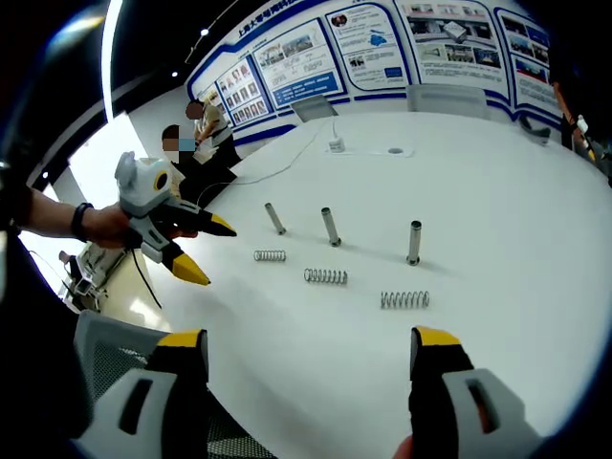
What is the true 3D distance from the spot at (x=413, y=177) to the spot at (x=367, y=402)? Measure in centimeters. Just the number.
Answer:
37.5
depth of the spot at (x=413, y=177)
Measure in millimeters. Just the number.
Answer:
346
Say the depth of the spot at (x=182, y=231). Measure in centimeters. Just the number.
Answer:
26.4
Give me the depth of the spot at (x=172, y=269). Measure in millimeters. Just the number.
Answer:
190
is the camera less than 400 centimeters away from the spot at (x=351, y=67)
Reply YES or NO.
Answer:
YES.
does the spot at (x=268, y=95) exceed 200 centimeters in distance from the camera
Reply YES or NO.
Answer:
YES.
